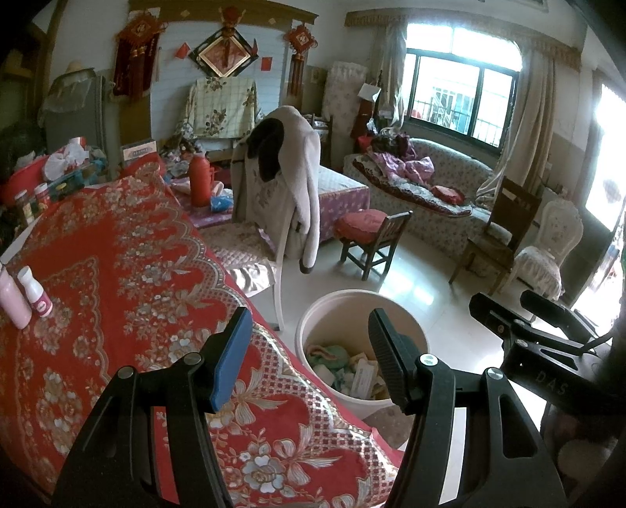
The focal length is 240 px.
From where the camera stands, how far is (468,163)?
7.044 ft

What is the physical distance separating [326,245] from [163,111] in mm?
2323

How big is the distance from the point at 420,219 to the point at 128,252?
2279 millimetres

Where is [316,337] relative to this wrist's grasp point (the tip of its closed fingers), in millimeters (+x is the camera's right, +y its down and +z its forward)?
(15, 158, 411)

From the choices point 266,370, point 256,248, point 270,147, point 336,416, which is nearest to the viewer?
point 336,416

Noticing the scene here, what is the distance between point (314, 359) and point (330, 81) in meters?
3.61

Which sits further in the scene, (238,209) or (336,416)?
(238,209)

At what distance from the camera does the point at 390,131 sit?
2860mm

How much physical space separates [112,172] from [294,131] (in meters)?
2.50

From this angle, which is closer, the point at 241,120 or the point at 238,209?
the point at 238,209

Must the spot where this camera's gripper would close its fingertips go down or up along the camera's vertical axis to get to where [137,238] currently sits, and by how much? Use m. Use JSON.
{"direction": "up", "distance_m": 0.077}

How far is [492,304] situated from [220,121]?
304.4cm

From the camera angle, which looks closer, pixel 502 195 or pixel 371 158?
pixel 502 195

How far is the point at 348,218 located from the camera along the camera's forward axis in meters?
1.59

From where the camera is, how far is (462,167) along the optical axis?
2.21 meters

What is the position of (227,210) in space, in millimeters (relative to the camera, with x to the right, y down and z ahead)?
(-471, -256, 1310)

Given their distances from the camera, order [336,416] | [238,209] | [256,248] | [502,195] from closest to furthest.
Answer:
[336,416], [256,248], [238,209], [502,195]

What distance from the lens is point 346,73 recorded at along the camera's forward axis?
2677mm

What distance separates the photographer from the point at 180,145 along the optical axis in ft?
7.13

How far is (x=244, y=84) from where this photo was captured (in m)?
2.30

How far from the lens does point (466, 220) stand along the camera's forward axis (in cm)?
177.5

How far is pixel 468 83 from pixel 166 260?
12.133ft

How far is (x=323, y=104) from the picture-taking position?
10.125 feet

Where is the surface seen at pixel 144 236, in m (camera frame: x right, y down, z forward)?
(-0.429, -0.050, 0.519)

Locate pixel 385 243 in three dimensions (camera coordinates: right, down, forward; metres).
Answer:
(0.509, -0.080, 1.558)

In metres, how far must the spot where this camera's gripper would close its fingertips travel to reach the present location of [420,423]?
0.09

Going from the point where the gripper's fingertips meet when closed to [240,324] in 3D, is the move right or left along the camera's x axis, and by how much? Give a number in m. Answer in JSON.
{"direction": "left", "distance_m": 0.031}
